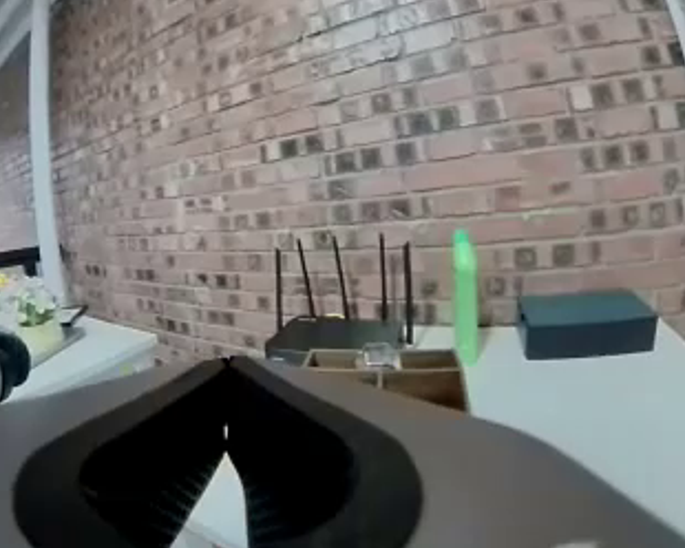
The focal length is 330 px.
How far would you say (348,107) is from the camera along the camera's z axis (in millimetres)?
722

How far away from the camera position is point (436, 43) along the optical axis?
2.055 ft

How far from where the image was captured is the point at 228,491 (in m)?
0.357

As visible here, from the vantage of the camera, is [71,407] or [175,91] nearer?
[71,407]

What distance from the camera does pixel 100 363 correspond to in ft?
2.030

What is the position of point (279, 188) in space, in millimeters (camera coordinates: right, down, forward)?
(-156, -216, 828)

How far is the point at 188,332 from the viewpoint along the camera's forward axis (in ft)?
3.459

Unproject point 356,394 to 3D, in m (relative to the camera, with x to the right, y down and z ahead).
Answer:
(0.004, 0.031, 0.089)

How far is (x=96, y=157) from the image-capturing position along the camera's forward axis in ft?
3.383

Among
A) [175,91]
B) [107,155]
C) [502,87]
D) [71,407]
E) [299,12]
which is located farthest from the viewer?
[107,155]

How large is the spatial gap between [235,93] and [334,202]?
414 mm

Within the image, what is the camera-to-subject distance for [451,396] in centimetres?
40.9

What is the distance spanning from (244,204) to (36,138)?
105.2 cm

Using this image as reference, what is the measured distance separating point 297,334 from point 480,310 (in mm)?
394

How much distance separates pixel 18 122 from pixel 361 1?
2081 mm

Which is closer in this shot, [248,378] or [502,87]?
[248,378]

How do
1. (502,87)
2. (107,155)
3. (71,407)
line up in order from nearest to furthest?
(71,407) → (502,87) → (107,155)

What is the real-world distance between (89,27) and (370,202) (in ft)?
4.588

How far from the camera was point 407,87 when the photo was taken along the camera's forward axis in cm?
67.3

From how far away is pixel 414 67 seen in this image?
655 millimetres

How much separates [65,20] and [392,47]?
1.595 metres

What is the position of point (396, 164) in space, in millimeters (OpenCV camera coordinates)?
(126, -234, 728)
